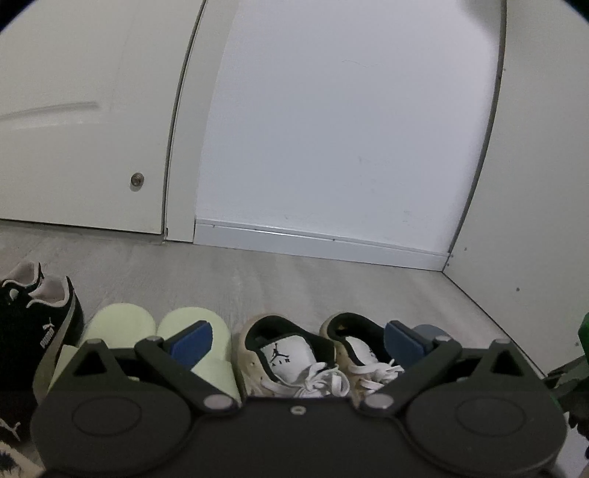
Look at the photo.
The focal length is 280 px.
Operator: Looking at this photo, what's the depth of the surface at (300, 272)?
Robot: 23.0 in
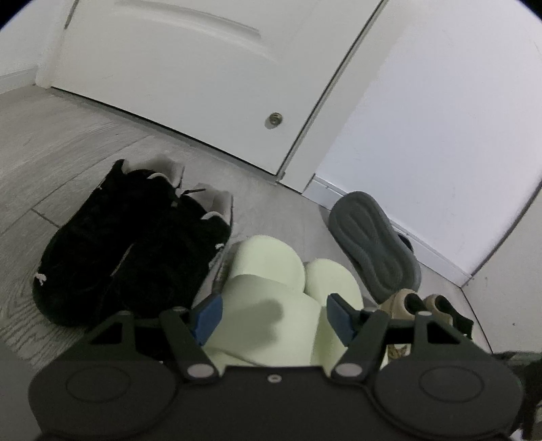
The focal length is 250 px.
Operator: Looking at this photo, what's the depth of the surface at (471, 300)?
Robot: 27.0 in
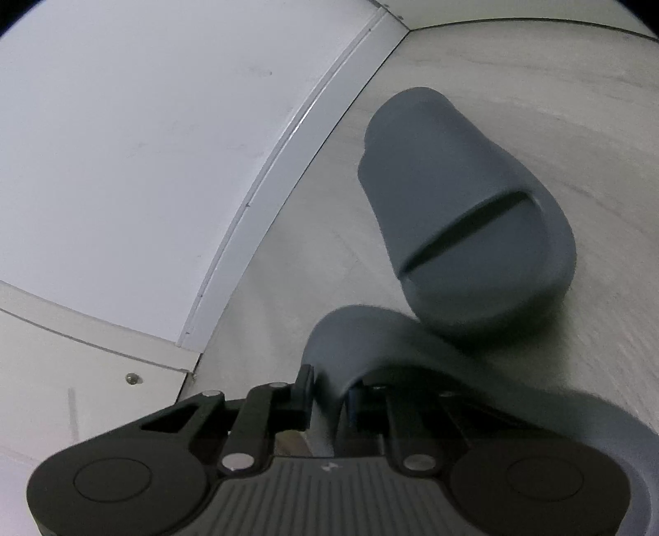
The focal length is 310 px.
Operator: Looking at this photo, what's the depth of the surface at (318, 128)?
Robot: 17.6 in
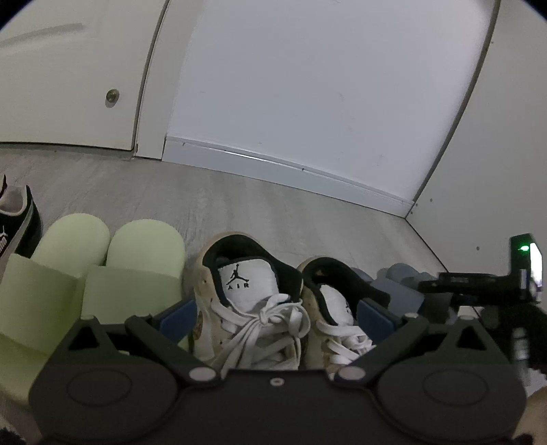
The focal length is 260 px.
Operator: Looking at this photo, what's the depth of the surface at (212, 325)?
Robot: 7.1 in
